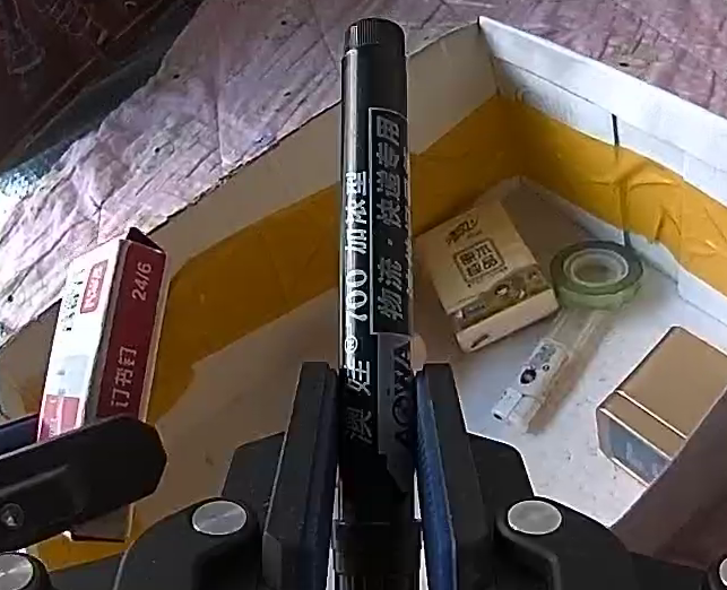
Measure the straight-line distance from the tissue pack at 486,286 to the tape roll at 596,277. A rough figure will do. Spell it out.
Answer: Fifty-eight millimetres
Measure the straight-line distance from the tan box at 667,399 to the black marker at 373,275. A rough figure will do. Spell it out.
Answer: One hundred eighty-one millimetres
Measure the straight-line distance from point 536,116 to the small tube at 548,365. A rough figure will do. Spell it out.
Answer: One hundred twenty-nine millimetres
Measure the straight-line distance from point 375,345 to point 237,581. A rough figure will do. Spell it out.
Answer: Fifty-five millimetres
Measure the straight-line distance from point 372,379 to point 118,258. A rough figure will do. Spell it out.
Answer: Sixty-nine millimetres
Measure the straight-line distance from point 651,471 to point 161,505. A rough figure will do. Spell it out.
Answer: Two hundred forty-six millimetres
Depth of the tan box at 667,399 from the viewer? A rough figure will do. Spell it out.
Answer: Two hundred fifty-six millimetres
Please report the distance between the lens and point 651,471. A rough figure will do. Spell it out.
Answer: Two hundred sixty-two millimetres
